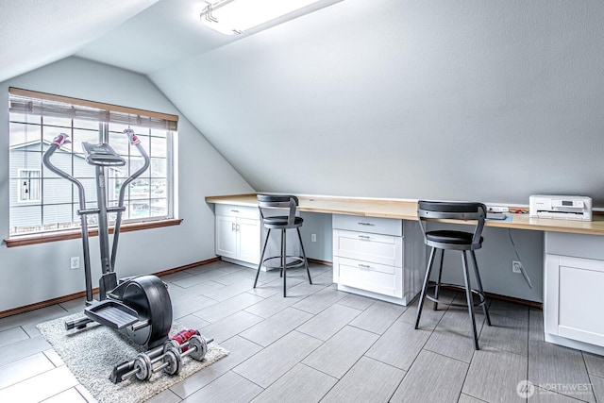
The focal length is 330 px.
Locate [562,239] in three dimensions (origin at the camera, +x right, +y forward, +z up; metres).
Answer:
(1.75, 2.24, -0.25)

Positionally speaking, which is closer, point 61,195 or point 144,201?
point 61,195

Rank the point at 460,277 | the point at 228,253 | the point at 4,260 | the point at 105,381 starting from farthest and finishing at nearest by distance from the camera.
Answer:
1. the point at 228,253
2. the point at 460,277
3. the point at 4,260
4. the point at 105,381

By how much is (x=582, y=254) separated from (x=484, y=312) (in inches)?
34.2

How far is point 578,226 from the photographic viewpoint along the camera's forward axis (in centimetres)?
215

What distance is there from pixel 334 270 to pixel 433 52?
2.15 metres

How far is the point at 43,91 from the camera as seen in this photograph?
299cm

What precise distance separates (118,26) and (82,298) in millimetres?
2508

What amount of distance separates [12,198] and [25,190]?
114 millimetres

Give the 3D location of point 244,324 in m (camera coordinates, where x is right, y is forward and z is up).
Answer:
(-0.46, 2.67, -0.99)

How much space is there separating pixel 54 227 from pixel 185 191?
141 centimetres

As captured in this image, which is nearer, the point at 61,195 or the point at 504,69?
the point at 504,69

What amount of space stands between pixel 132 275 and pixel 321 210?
221 centimetres

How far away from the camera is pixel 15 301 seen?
288 cm

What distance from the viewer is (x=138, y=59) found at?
3.28 m

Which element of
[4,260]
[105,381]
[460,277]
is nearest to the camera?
[105,381]

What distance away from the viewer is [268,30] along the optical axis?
2557mm

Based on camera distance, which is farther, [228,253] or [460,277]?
[228,253]

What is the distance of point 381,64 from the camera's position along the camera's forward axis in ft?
8.13

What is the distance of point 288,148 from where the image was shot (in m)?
3.83

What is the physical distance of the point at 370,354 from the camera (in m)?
2.22

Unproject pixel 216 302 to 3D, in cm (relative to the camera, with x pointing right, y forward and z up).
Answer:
(-81, 313, -95)

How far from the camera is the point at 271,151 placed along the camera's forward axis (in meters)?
4.02
